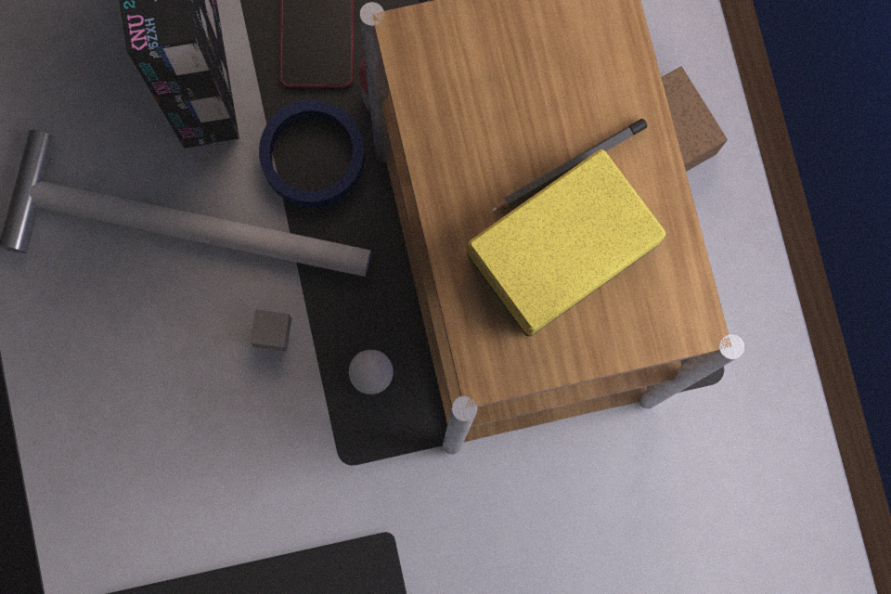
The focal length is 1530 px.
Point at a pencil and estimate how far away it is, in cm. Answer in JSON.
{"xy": [571, 164], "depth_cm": 103.0}
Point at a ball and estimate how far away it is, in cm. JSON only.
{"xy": [370, 371], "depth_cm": 135.5}
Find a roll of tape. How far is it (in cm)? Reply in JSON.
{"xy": [296, 115], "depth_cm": 141.4}
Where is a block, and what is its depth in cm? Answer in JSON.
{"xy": [271, 330], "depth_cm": 136.9}
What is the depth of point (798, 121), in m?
2.012
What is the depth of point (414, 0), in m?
1.451
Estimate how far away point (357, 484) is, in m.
1.379
